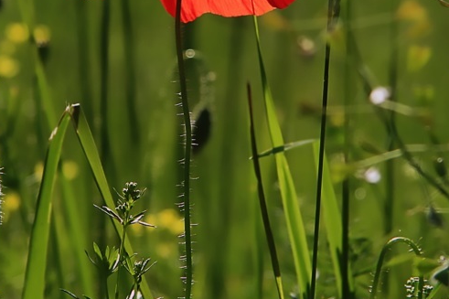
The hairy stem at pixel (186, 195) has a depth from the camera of 38.7 centimetres.
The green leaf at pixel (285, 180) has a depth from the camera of 44.6 centimetres.
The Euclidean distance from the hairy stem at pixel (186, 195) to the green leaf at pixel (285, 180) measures 6.6 centimetres.
